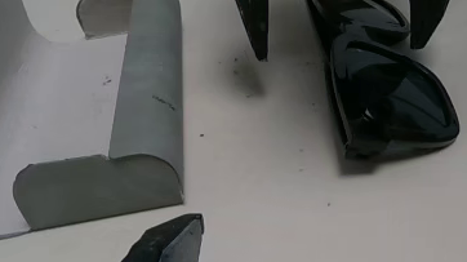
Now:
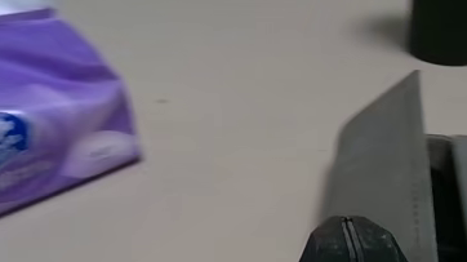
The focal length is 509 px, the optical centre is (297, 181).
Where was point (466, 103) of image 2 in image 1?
out of view
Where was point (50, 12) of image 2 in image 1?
out of view
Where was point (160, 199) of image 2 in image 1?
out of view
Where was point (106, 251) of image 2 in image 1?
out of view
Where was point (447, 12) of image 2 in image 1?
out of view
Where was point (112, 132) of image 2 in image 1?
out of view
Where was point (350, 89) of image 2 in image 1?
out of view
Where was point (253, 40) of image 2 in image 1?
out of view
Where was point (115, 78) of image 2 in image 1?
out of view
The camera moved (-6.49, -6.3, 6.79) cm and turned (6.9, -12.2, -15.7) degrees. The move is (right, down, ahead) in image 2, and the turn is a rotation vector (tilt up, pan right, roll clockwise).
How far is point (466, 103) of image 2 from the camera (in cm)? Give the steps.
Same point in image 1: out of view, so can't triangulate
Depth ≈ 31.2 cm
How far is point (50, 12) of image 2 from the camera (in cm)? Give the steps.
Same point in image 1: out of view, so can't triangulate
Depth ≈ 24.2 cm
